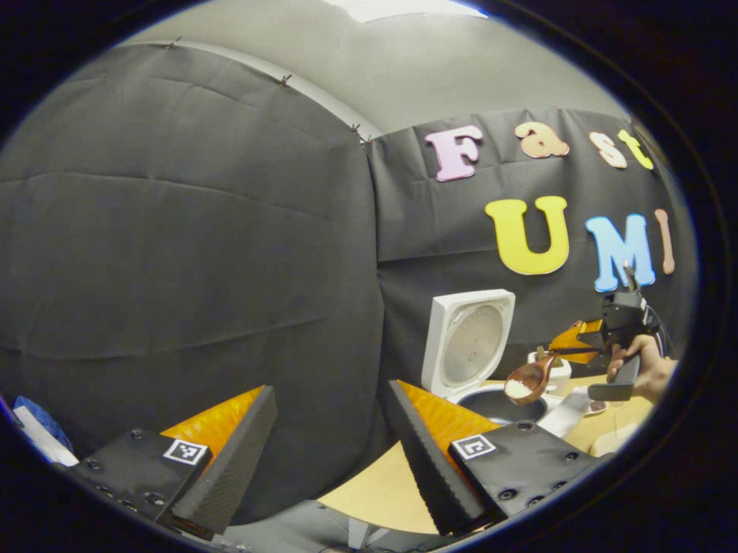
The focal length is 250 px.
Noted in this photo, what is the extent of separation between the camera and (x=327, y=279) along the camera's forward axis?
87.9 centimetres

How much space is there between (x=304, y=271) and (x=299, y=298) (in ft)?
0.33

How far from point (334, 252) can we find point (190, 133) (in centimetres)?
68.8

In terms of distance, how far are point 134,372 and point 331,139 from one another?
126.2cm

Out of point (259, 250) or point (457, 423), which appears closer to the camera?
point (457, 423)

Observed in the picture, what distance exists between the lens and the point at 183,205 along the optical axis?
0.40 m

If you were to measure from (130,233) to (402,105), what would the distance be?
3.30 meters

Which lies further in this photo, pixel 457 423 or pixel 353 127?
pixel 353 127

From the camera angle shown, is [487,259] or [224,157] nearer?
[224,157]

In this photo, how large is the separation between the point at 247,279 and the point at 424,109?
3.24 m

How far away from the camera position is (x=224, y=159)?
0.50m

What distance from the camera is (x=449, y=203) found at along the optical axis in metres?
1.03

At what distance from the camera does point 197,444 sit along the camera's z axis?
0.06m

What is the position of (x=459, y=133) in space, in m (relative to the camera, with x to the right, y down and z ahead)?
(0.504, -0.829, 1.010)

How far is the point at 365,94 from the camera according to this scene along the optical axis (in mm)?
2230

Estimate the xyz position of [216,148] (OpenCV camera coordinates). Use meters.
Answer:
(-0.380, -0.389, 0.467)

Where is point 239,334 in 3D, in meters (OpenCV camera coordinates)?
(-0.316, 0.166, 0.531)

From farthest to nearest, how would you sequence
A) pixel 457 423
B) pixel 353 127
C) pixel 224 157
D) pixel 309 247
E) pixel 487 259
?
1. pixel 353 127
2. pixel 487 259
3. pixel 309 247
4. pixel 224 157
5. pixel 457 423

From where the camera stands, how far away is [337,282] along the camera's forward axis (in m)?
0.93

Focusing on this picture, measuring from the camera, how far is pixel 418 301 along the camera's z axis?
1079mm

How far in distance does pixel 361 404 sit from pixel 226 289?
0.85 m

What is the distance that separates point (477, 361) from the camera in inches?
21.39

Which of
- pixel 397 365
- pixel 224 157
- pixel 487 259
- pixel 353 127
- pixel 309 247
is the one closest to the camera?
pixel 224 157
